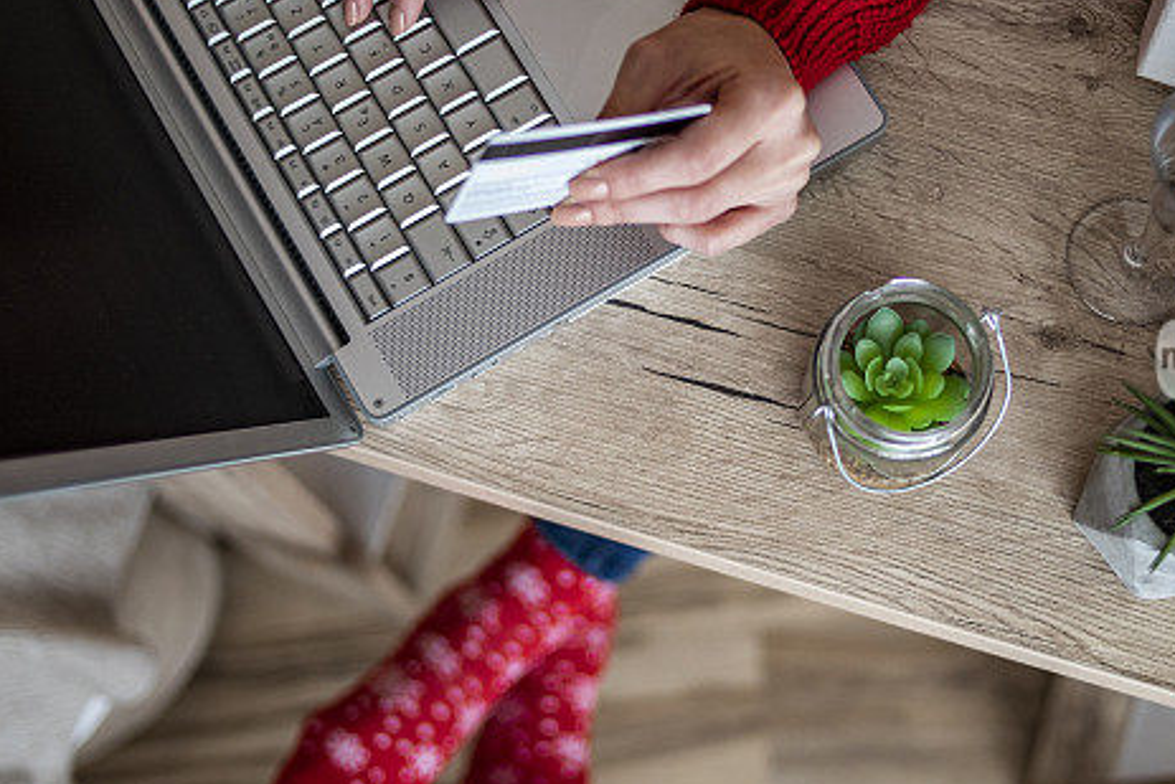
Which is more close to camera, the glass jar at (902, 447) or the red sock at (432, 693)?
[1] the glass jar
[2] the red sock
1
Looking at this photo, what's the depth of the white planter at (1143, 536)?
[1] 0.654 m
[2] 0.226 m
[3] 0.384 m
1
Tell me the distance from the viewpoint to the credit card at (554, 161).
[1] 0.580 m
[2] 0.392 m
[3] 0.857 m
1
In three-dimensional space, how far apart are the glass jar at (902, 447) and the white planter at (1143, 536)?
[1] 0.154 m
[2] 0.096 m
2
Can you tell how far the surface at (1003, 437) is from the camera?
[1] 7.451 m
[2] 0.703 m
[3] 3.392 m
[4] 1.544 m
2
